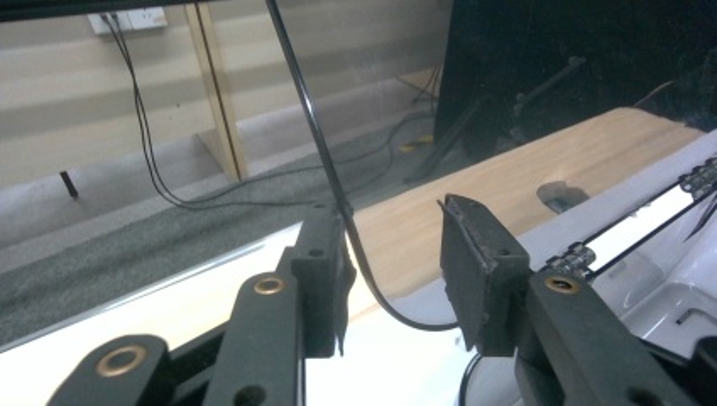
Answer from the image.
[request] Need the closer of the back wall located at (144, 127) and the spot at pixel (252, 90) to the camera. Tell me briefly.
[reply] Should be the back wall located at (144, 127).
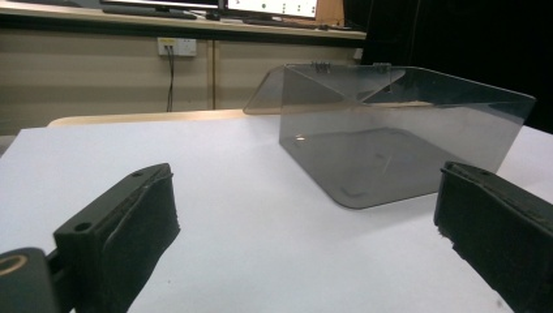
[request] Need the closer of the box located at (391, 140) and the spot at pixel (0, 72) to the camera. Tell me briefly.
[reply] Should be the box located at (391, 140).
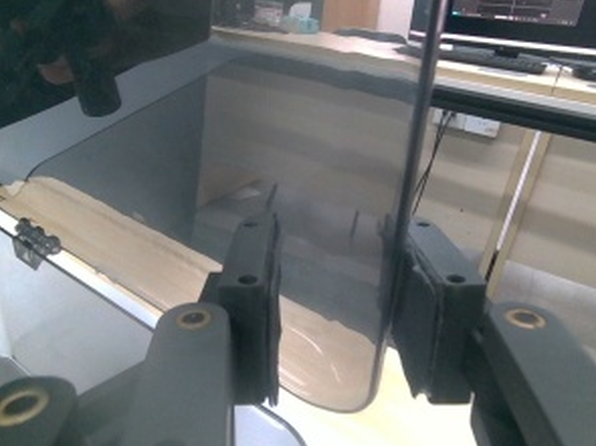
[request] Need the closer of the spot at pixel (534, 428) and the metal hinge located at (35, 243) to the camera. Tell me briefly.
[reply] Should be the spot at pixel (534, 428).
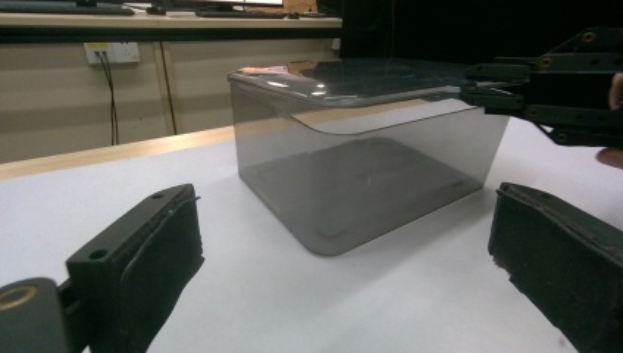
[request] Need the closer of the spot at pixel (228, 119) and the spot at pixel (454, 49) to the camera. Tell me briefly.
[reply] Should be the spot at pixel (454, 49).
